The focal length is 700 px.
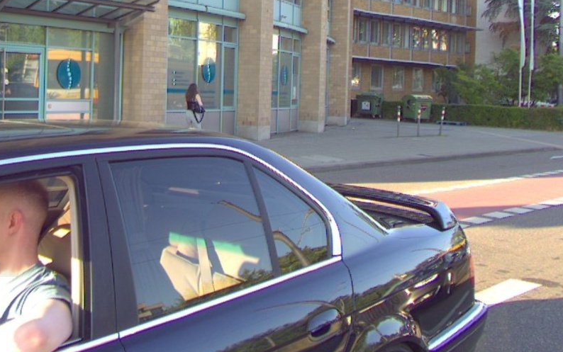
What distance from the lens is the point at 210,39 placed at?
19642 millimetres

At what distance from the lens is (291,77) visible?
25247 millimetres

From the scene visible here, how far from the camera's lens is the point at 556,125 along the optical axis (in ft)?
124

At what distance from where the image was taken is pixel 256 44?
68.6 ft

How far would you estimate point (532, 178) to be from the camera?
15361mm

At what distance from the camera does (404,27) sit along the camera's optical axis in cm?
5432

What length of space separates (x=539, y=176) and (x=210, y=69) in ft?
27.8

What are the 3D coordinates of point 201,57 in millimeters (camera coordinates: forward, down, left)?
(19384, -3167, 2182)

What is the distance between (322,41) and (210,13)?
23.8 feet

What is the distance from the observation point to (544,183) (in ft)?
47.6

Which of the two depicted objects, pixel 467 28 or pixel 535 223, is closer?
pixel 535 223

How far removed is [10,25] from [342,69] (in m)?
18.3

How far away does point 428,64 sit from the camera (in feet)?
190

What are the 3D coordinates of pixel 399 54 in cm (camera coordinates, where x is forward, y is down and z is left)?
(5399, -863, -836)

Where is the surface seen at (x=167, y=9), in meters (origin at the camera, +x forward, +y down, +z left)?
(16.63, -3.86, 2.70)

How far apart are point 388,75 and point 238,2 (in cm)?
3375

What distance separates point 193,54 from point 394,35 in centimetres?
3645

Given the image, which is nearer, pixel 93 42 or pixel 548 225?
pixel 548 225

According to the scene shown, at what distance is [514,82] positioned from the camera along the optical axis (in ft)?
154

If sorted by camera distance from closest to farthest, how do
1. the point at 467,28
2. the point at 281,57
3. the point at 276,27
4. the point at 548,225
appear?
the point at 548,225
the point at 276,27
the point at 281,57
the point at 467,28

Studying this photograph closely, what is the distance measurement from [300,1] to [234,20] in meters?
5.77

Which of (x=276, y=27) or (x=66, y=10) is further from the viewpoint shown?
(x=276, y=27)

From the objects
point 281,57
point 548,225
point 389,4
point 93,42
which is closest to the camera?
point 548,225
